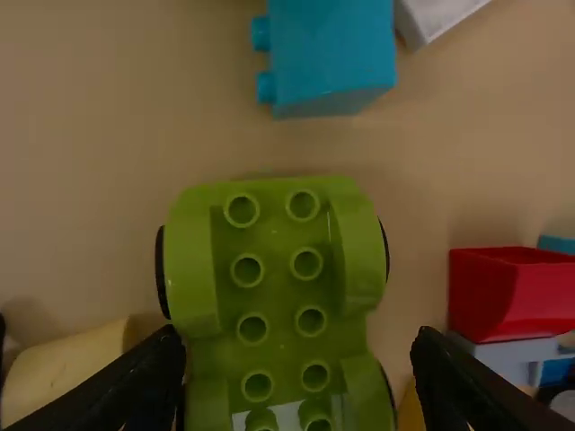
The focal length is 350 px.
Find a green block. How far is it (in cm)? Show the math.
Position in the image: (274, 262)
Opposite edges: (267, 179), (288, 402)
Size in pixels = √((288 - 267)² + (402 - 179)²) = 224 px
Real size ≈ 5.8 cm
Distance = focal length × real size / size in pixels = 350 × 5.8 / 224 = 9.1 cm
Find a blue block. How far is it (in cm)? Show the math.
Position in the image: (330, 47)
Opposite edges: (269, 59), (394, 54)
Size in pixels = √((394 - 269)² + (59 - 54)²) = 125 px
Real size ≈ 3.5 cm
Distance = focal length × real size / size in pixels = 350 × 3.5 / 125 = 9.8 cm
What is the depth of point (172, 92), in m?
0.11
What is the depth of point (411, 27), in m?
0.11
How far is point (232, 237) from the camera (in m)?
0.09
